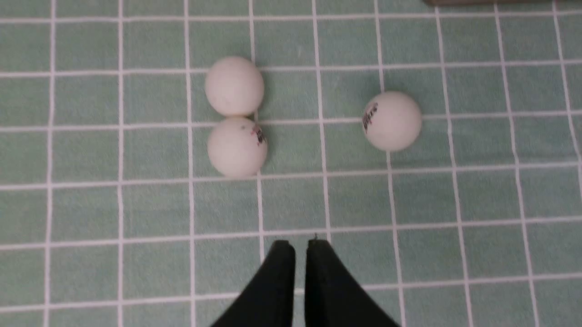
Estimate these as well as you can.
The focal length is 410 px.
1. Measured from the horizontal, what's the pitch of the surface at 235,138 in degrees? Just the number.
7
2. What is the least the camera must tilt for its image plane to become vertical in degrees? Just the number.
80
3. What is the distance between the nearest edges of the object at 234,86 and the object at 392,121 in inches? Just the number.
2.7
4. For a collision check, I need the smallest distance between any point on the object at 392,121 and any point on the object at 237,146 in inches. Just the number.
2.6
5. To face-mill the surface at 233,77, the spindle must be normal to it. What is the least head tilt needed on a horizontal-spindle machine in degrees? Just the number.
86
